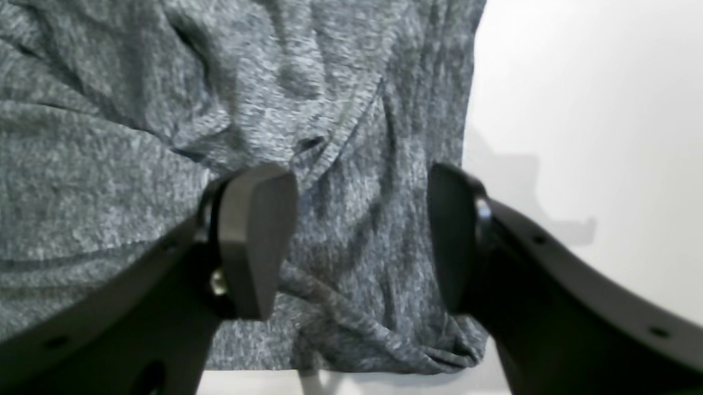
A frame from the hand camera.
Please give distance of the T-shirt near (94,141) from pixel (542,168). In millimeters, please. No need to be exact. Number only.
226
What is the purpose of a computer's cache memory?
Cache memory stores frequently used data so that the processor can access it quickly.
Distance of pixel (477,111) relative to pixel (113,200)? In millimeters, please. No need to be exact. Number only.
189
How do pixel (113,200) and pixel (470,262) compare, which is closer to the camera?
pixel (470,262)
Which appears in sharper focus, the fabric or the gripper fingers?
The fabric appears in sharper focus than the gripper fingers.
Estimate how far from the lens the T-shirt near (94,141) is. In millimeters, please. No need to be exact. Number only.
180
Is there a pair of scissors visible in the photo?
No, there is not.
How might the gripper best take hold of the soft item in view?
Pinch a raised fold gently.
